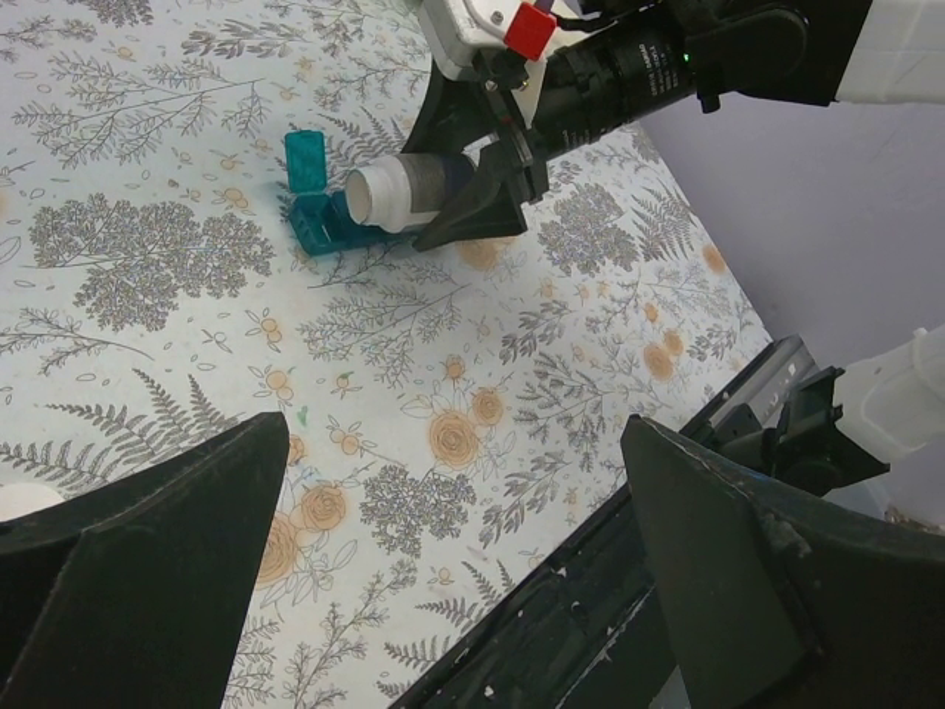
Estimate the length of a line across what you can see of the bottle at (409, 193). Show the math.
Real span ≈ 4.8 cm
Edges: (409, 154), (409, 229)
Span in pixels = 229 - 154 = 75 px
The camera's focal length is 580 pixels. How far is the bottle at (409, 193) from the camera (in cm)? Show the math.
Distance from the camera = focal length * real span / span in pixels = 580 * 4.8 / 75 = 37.1 cm
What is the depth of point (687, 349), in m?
0.603
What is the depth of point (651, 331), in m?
0.582
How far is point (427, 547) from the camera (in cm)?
36.9
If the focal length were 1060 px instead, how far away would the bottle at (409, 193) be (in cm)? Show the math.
Distance from the camera = focal length * real span / span in pixels = 1060 * 4.8 / 75 = 67.8 cm
